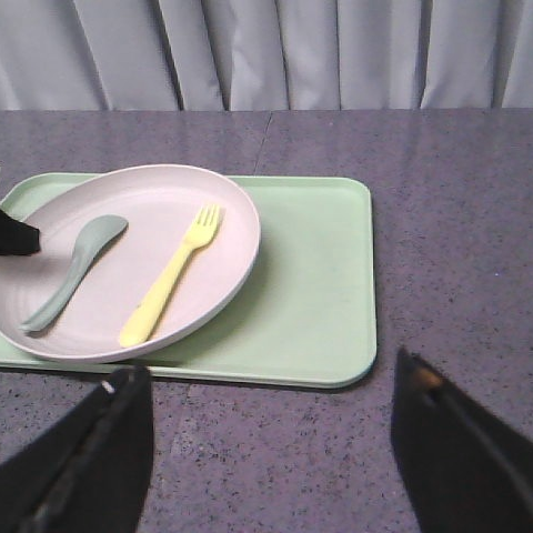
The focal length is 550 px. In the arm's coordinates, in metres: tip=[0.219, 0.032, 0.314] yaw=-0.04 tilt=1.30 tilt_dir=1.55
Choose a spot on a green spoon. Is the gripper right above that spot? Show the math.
Green spoon: at (100, 230)
Spot straight below the gripper: below the picture
Error right in the picture ≈ -0.168 m
Error up in the picture ≈ 0.351 m
Picture right, in the arm's axes = (cos(yaw), sin(yaw)) = (cos(-0.04), sin(-0.04)) = (0.999, -0.040)
Picture up, in the arm's axes = (-sin(yaw), cos(yaw)) = (0.040, 0.999)
Move = error right × picture right + error up × picture up = -0.168 × (0.999, -0.040) + 0.351 × (0.040, 0.999) = (-0.154, 0.357) m
Target = tip + move = (0.219, 0.032) + (-0.154, 0.357) = (0.065, 0.389) m
Length of the move = √((-0.154)² + 0.357²) = 0.389 m
Lined up (within 0.02 m)? 0.389 ≥ 0.02, so no
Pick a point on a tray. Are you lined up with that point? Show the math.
Tray: at (298, 328)
Spot straight below the gripper: below the picture
Error right in the picture ≈ 0.007 m
Error up in the picture ≈ 0.220 m
Picture right, in the arm's axes = (cos(yaw), sin(yaw)) = (cos(-0.04), sin(-0.04)) = (0.999, -0.040)
Picture up, in the arm's axes = (-sin(yaw), cos(yaw)) = (0.040, 0.999)
Move = error right × picture right + error up × picture up = 0.007 × (0.999, -0.040) + 0.220 × (0.040, 0.999) = (0.016, 0.220) m
Target = tip + move = (0.219, 0.032) + (0.016, 0.220) = (0.235, 0.252) m
Length of the move = √(0.016² + 0.220²) = 0.221 m
Lined up (within 0.02 m)? 0.221 ≥ 0.02, so no
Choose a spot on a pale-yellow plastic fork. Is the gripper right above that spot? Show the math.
Pale-yellow plastic fork: at (201, 232)
Spot straight below the gripper: below the picture
Error right in the picture ≈ -0.074 m
Error up in the picture ≈ 0.341 m
Picture right, in the arm's axes = (cos(yaw), sin(yaw)) = (cos(-0.04), sin(-0.04)) = (0.999, -0.040)
Picture up, in the arm's axes = (-sin(yaw), cos(yaw)) = (0.040, 0.999)
Move = error right × picture right + error up × picture up = -0.074 × (0.999, -0.040) + 0.341 × (0.040, 0.999) = (-0.060, 0.344) m
Target = tip + move = (0.219, 0.032) + (-0.060, 0.344) = (0.159, 0.376) m
Length of the move = √((-0.060)² + 0.344²) = 0.349 m
Lined up (within 0.02 m)? 0.349 ≥ 0.02, so no
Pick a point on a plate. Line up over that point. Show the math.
Plate: at (159, 199)
Spot straight below the gripper: below the picture
Error right in the picture ≈ -0.118 m
Error up in the picture ≈ 0.389 m
Picture right, in the arm's axes = (cos(yaw), sin(yaw)) = (cos(-0.04), sin(-0.04)) = (0.999, -0.040)
Picture up, in the arm's axes = (-sin(yaw), cos(yaw)) = (0.040, 0.999)
Move = error right × picture right + error up × picture up = -0.118 × (0.999, -0.040) + 0.389 × (0.040, 0.999) = (-0.102, 0.393) m
Target = tip + move = (0.219, 0.032) + (-0.102, 0.393) = (0.117, 0.425) m
Length of the move = √((-0.102)² + 0.393²) = 0.406 m
Lined up already (within 0.02 m)? 0.406 ≥ 0.02, so no
